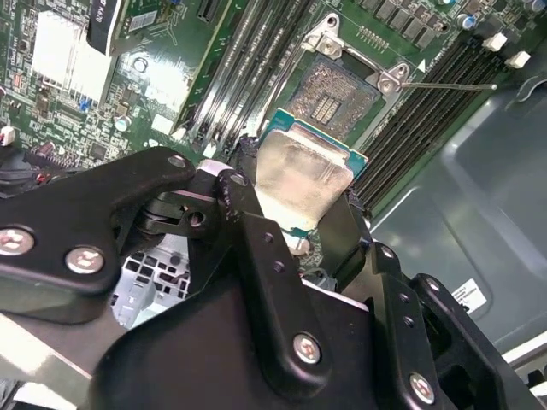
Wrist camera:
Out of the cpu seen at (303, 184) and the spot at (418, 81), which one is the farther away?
the spot at (418, 81)
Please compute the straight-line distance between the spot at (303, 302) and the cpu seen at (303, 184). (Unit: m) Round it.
0.08 meters
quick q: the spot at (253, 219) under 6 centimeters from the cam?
nope
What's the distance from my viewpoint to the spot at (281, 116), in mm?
134 millimeters
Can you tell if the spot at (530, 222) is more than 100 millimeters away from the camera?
yep
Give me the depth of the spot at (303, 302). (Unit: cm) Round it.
7 centimeters
